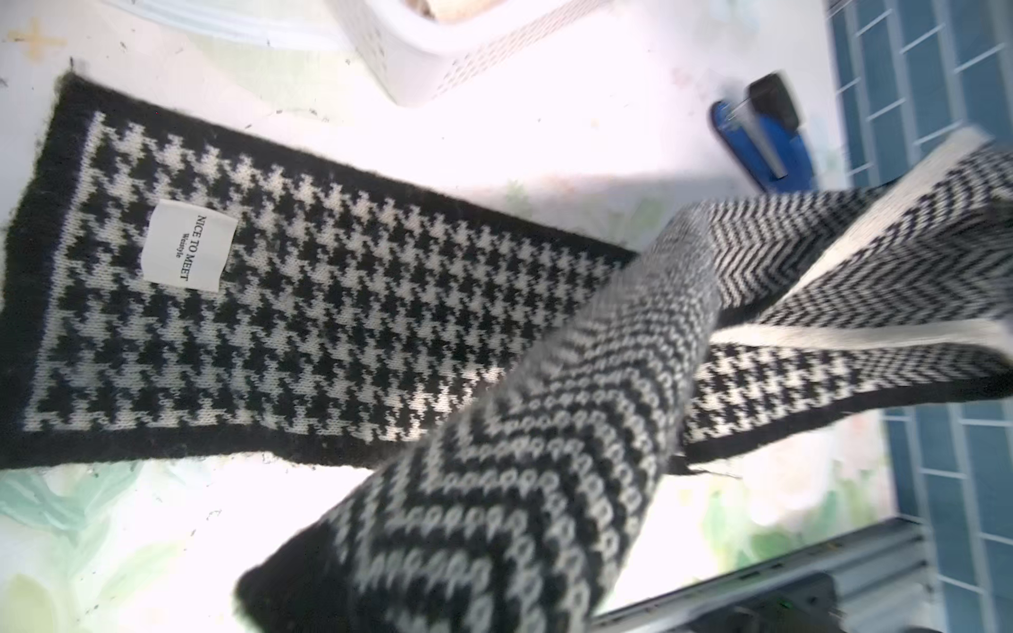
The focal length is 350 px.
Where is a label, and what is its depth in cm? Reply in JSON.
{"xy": [188, 250], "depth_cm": 20.9}
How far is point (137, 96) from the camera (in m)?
0.210
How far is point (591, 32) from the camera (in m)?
0.339
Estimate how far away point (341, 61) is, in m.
0.254
